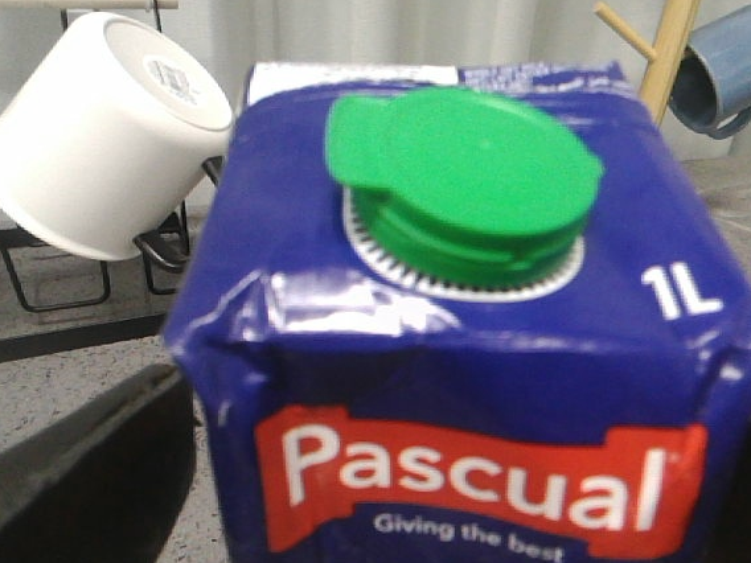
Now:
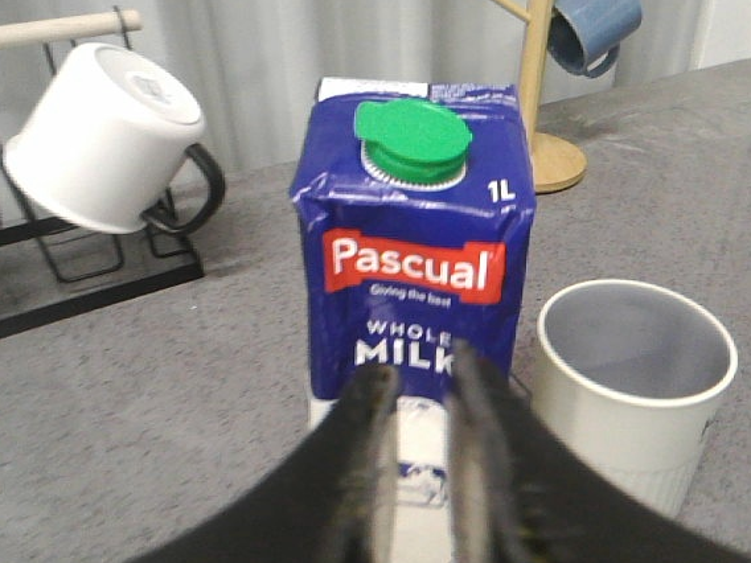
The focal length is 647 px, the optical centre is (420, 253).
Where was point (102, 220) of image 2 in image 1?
[82, 241]
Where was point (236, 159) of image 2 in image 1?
hidden
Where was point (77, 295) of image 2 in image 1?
[44, 329]
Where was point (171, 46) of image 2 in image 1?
[222, 45]
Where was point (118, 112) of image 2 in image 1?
[116, 103]
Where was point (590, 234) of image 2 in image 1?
hidden
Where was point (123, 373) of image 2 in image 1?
hidden
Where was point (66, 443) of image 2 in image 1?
out of view
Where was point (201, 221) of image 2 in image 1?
hidden
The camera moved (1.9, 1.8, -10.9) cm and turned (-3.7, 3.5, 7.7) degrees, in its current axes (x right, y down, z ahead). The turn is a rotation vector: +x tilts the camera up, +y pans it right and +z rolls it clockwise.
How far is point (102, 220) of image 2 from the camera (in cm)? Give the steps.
Match in image 1: (82, 241)
Lens distortion: small
Corrected for the turn = (82, 241) rotated by (3.7, -3.5, -7.7) degrees = (28, 248)
Shift in x = 28 - 102 = -74 px
Pixels from centre = 28 - 420 = -392 px
Depth = (focal length * move right - pixels from centre * move ahead) / shift = (647 * 1.9 - (-392) * (-10.9)) / (-74) = (1229.3 - 4272.8) / (-74) = -3043.5 / (-74) = 41.1 cm
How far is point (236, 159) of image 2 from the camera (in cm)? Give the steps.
Match in image 1: hidden, so can't triangulate
Depth: about 64.5 cm
